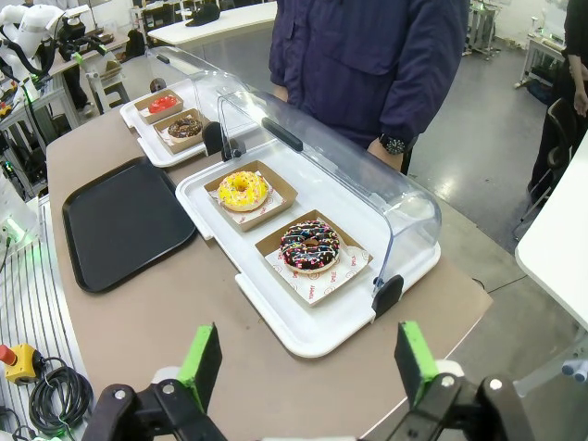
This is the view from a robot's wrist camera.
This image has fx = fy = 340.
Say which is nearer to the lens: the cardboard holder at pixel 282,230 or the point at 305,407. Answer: the point at 305,407
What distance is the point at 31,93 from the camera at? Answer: 154.4 cm
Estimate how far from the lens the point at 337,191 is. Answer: 65.3 cm
